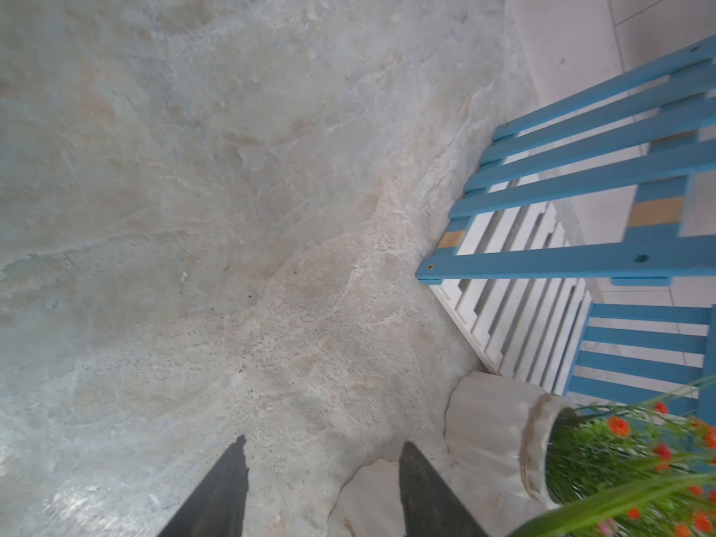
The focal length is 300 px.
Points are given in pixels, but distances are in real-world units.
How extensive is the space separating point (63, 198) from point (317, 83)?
6.26 inches

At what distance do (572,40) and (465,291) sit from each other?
1.092ft

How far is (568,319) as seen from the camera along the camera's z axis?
1.359 feet

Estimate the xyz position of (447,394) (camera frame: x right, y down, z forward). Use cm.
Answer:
(8.2, 11.0, 28.6)

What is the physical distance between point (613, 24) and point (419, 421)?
0.454 meters

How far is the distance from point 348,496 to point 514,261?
19.1 centimetres

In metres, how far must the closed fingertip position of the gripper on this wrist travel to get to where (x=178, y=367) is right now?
0.102

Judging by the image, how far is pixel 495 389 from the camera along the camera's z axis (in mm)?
273

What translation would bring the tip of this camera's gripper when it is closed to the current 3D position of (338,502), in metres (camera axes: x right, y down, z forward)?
(-0.005, 0.103, 0.116)

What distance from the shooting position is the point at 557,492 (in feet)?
0.763

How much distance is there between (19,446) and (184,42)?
19.5 centimetres

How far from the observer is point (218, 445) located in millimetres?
161

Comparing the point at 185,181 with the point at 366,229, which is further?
the point at 366,229

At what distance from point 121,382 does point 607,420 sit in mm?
314

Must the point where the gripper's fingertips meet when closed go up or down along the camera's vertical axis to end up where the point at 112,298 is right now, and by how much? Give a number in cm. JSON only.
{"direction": "up", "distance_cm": 3.9}

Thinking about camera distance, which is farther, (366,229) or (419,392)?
(419,392)

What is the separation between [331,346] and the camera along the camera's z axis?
208mm

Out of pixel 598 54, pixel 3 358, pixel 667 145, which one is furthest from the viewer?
pixel 598 54

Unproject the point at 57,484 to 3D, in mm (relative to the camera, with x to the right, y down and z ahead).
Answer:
(-134, 90, 118)

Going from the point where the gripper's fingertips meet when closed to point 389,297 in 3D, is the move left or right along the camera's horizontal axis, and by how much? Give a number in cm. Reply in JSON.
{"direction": "right", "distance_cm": 3.4}

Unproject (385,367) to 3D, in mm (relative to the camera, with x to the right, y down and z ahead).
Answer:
(21, 74, 240)

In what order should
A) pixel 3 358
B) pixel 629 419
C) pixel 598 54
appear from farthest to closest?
pixel 598 54 → pixel 629 419 → pixel 3 358

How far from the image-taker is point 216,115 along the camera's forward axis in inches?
6.41

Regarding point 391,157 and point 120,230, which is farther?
point 391,157

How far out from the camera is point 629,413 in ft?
0.786

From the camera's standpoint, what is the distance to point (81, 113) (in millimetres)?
126

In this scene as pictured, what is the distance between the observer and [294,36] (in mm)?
194
